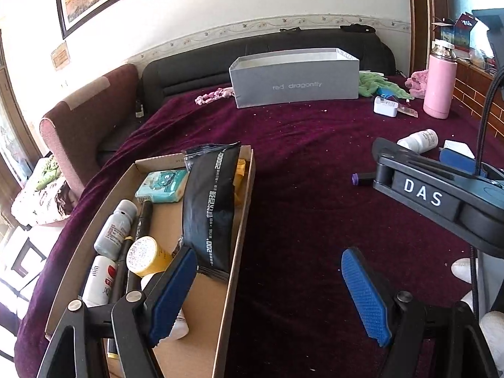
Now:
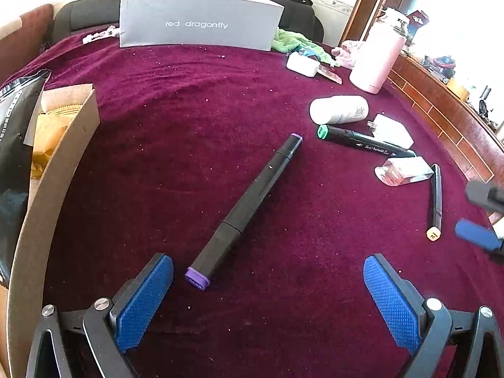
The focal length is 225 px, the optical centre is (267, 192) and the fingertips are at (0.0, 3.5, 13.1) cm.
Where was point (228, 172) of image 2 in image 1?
[354, 197]
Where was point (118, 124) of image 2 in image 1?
[272, 172]
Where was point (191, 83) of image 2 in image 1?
[313, 138]
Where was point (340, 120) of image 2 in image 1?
[419, 151]
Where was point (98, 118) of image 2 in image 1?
[255, 167]
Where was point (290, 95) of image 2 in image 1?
[382, 137]
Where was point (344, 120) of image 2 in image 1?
[422, 151]
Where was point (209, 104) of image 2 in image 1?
[330, 153]
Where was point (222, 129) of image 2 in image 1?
[344, 170]
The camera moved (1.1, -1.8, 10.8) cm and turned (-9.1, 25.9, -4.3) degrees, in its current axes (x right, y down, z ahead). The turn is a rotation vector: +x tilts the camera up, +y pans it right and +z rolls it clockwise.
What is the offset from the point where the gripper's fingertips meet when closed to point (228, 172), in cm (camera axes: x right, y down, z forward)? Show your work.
In image 1: (354, 197)
Lens distortion: too large to triangulate
Estimated depth ≈ 16.2 cm
Right of the camera = (x - centre x) · depth / focal length = (228 - 267) · 16.2 / 225 = -2.8 cm
Down from the camera = (y - centre y) · depth / focal length = (172 - 192) · 16.2 / 225 = -1.4 cm
From the fingertips = (right, down, depth) - fingertips = (-2.8, -1.4, 16.2) - (0.0, 3.5, 13.1) = (-2.8, -4.9, 3.1) cm
Would the fingertips close on that exact spot? no
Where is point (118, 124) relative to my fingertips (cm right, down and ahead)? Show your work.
In image 1: (272, 172)
Lens distortion: too large to triangulate
Estimated depth ≈ 16.3 cm
Right of the camera ≈ -13.4 cm
Down from the camera ≈ -6.1 cm
From the fingertips = (right, down, depth) - fingertips = (-13.4, -6.1, 16.3) - (0.0, 3.5, 13.1) = (-13.4, -9.6, 3.2) cm
Would the fingertips close on that exact spot? no
